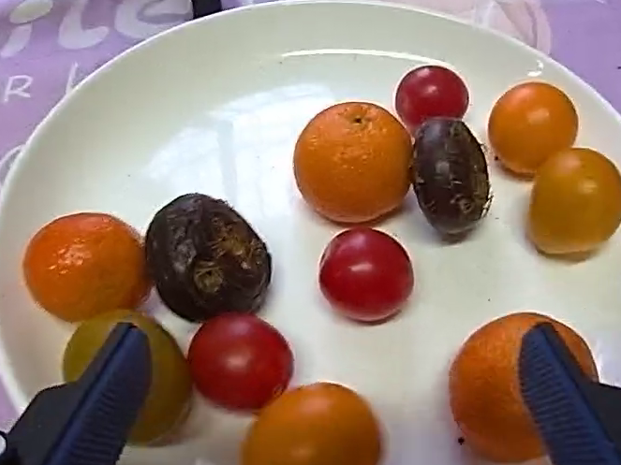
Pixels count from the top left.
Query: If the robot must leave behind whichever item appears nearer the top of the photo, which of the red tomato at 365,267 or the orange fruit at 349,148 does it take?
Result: the red tomato
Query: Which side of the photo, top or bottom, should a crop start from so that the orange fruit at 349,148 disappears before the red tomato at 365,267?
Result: top
